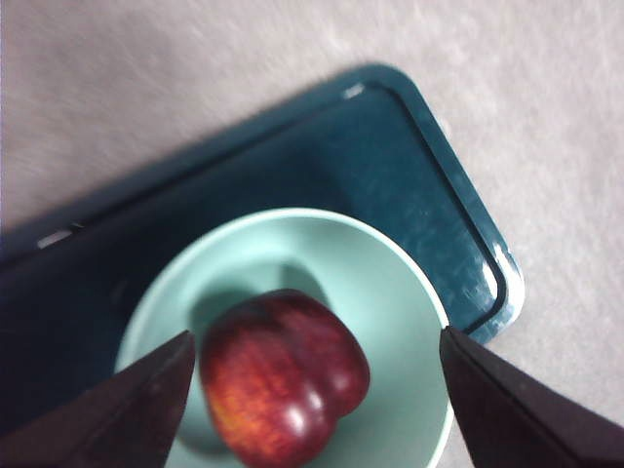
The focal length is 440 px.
1. Using depth, how far is pixel (194, 16) from pixel (115, 279), in meters?
The distance is about 0.137 meters.
2. I'd like to know which is nearer the camera: the plum at (284, 375) or pixel (115, 279).
The plum at (284, 375) is closer to the camera.
3. Any idea how far the plum at (284, 375) is from pixel (34, 58), in meters?
Best guess: 0.181 meters.
4. Find the distance between pixel (127, 157) and the camera. Answer in meters.
0.207 meters, roughly.
5. how far away is pixel (521, 140) from the camera in this shot
Answer in meters.
It's roughly 0.272 meters from the lens.
6. Depth to pixel (205, 343), please. Answer in meters.
Roughly 0.174 meters from the viewpoint.
